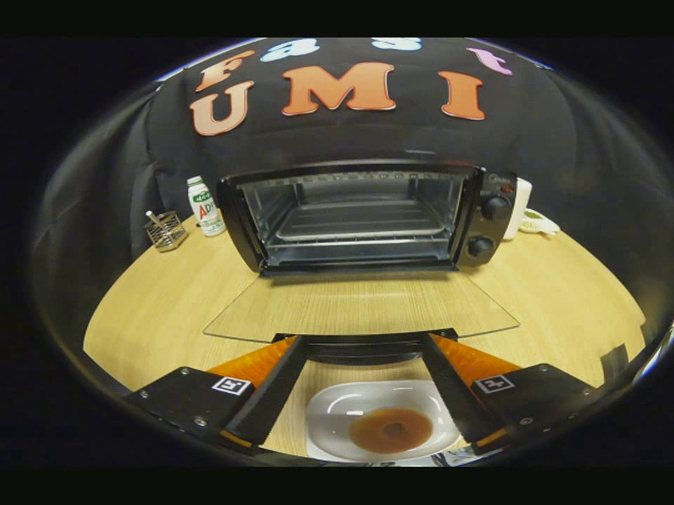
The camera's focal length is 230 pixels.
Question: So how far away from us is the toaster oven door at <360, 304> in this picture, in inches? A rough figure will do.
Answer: 12

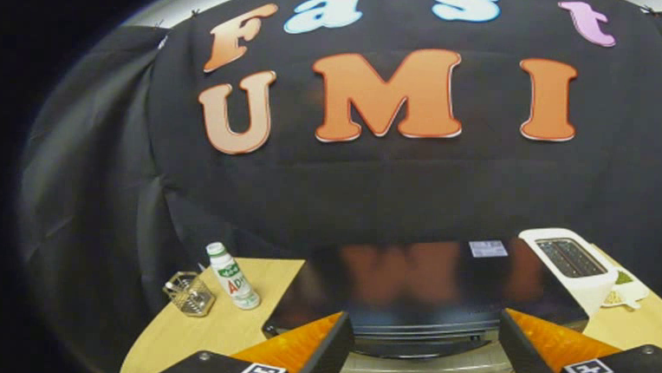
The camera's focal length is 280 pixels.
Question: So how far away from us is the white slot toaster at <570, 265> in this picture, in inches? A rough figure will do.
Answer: 13

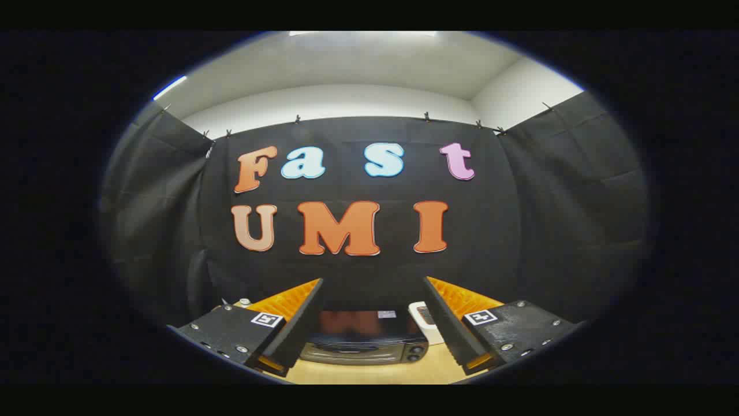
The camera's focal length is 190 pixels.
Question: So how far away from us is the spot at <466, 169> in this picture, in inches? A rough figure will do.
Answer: 33

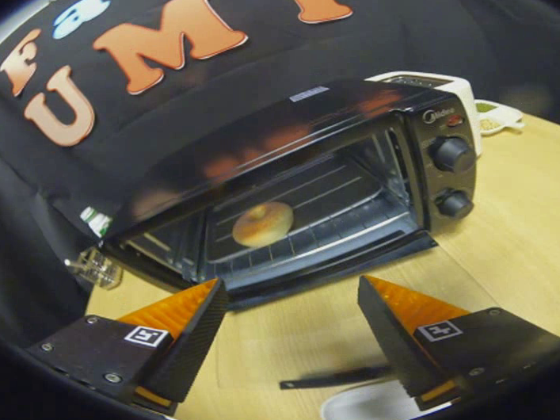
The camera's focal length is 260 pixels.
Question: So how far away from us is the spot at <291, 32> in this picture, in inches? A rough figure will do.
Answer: 20

